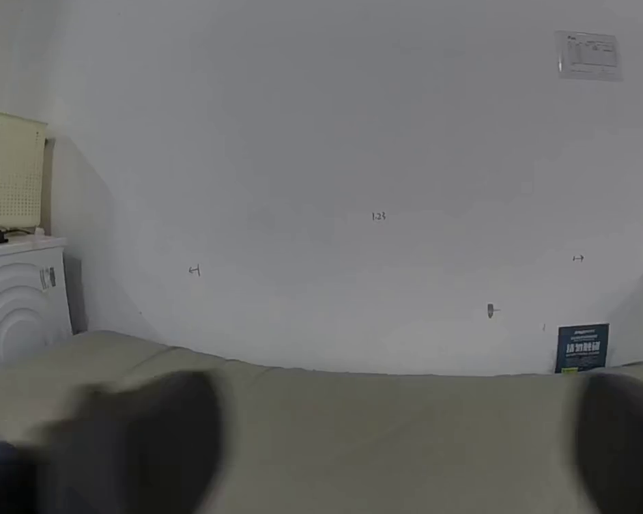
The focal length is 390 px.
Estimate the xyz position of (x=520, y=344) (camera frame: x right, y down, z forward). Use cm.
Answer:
(58.8, 28.3, 105.3)

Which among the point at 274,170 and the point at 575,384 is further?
the point at 274,170

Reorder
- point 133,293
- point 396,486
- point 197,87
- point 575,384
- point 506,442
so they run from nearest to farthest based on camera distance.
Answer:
point 396,486 → point 506,442 → point 575,384 → point 197,87 → point 133,293

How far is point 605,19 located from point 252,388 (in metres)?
1.537

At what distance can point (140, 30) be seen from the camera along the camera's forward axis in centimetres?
129.5

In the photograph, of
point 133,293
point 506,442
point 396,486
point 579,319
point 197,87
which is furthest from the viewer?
point 133,293

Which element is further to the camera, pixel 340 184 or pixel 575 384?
pixel 340 184

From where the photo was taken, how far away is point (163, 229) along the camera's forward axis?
1.348 meters

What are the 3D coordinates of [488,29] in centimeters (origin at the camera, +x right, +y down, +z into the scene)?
(48.2, -68.2, 94.3)

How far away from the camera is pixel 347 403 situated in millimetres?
936

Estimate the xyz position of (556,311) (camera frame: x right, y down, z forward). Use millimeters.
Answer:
(692, 185, 1010)

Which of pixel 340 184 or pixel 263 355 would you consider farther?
pixel 263 355

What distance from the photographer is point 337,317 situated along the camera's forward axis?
119.8 centimetres

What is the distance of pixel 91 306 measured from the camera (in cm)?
152.2

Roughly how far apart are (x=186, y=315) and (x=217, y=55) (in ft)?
2.997

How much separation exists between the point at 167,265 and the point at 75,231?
550mm

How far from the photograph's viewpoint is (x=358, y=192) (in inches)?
44.44

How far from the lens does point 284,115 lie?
116.2 cm

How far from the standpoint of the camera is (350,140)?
1.114 meters

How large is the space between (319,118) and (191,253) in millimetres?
636

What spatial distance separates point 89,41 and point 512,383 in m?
2.089

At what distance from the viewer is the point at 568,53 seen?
881mm

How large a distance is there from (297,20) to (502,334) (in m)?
1.191
